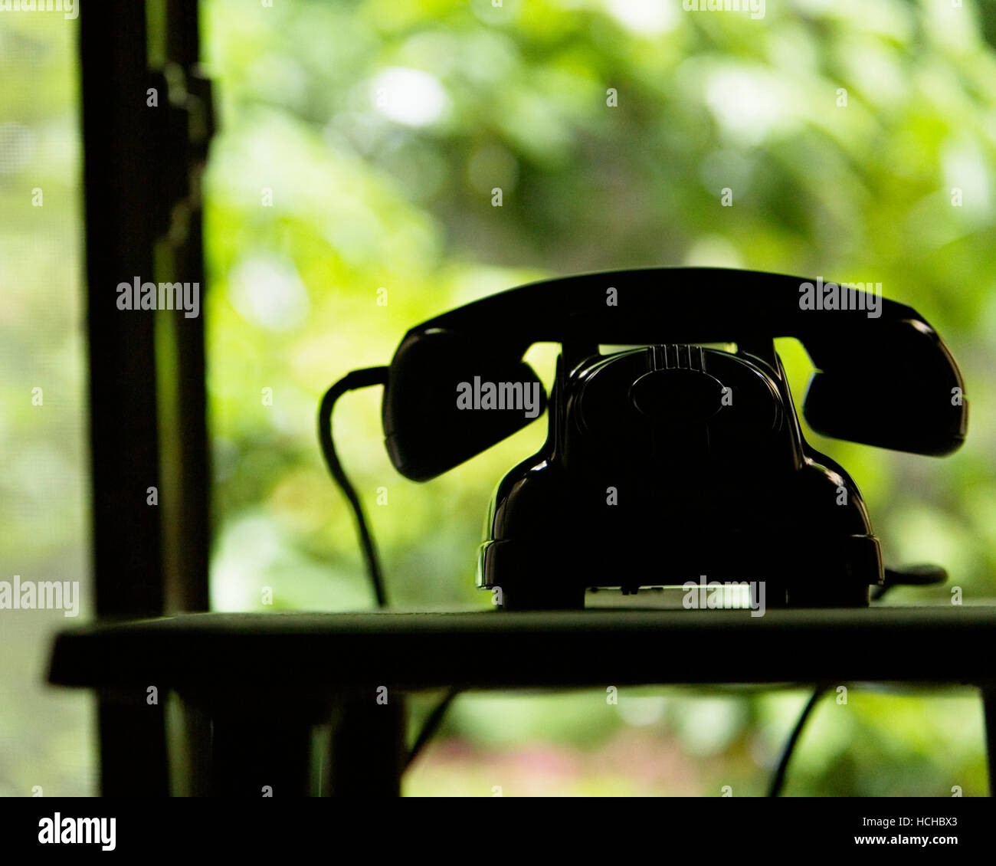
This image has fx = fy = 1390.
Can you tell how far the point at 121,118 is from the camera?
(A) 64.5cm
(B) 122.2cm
A
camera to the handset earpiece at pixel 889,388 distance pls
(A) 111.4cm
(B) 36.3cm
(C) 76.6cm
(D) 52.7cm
D
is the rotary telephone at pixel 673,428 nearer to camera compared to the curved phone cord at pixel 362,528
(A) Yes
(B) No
A
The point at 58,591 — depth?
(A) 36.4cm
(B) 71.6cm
B
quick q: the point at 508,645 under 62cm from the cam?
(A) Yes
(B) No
A
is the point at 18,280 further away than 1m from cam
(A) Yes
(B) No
B
